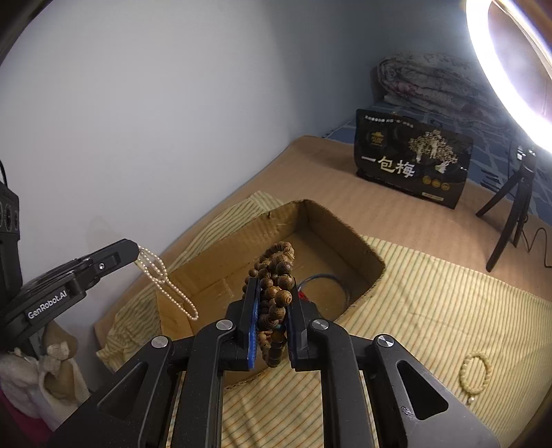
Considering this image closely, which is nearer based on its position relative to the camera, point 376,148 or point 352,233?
point 352,233

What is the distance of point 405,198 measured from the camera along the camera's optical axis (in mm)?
348

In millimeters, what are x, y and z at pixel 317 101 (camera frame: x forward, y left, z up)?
(570, -142, 399)

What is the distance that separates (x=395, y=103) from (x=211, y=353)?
113.9 centimetres

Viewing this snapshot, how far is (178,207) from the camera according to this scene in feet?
1.33

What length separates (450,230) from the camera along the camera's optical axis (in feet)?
0.89

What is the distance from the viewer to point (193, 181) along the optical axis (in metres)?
0.41

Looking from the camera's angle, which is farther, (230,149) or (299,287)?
(230,149)

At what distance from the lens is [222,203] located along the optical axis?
0.45 m

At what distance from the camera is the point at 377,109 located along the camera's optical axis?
77.0cm

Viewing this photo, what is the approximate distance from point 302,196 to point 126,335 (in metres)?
0.42

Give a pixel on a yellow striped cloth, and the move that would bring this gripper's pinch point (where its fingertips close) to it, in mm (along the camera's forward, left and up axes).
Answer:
[431,299], offset (80, -209, -58)

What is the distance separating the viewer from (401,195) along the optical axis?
35.5cm

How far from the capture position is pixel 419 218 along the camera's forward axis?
0.31 meters

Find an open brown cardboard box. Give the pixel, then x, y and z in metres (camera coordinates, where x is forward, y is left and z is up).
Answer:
(256, 238), at (0.310, 0.023, -0.015)

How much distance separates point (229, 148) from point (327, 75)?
1.476 feet

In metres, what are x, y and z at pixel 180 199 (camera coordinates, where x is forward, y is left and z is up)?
(0.402, 0.186, 0.059)

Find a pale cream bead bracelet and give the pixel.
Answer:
(476, 374)

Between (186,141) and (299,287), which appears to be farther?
(186,141)

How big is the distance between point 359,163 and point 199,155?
32.7cm
